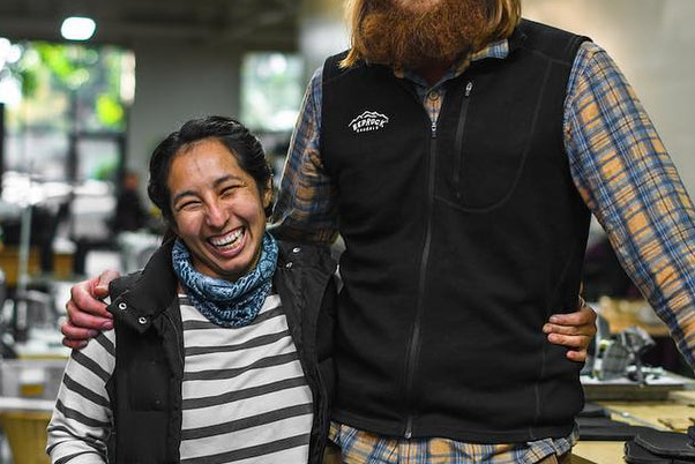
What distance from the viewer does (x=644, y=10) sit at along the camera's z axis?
6430 millimetres

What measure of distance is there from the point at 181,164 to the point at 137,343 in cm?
30

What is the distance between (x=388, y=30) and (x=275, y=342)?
20.3 inches

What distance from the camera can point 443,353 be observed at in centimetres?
161

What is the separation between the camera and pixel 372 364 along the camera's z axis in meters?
1.66

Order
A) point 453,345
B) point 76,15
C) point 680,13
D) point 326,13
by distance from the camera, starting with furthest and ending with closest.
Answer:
point 76,15 → point 326,13 → point 680,13 → point 453,345

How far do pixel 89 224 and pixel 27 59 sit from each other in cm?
374

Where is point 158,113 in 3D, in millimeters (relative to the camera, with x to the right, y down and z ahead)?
(-3185, -1996, 19599)

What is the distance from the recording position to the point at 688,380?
2.87m

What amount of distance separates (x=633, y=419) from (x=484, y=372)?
928mm

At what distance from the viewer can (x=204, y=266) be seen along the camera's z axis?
1.86m

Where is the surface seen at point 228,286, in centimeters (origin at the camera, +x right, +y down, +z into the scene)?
(-18, 8, 180)

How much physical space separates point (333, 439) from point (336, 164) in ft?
1.36

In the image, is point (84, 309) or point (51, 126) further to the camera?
point (51, 126)

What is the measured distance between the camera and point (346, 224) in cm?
179

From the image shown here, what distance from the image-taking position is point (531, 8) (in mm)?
7616

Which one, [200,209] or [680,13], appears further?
[680,13]

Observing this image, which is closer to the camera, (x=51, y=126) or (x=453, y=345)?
(x=453, y=345)

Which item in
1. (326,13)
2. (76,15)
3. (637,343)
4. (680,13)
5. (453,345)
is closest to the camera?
(453,345)

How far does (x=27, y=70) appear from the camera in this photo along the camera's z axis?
19.2 meters

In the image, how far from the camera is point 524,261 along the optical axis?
5.32 feet

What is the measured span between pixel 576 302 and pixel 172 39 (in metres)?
18.4

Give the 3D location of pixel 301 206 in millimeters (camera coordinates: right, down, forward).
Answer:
(-76, -44, 1956)
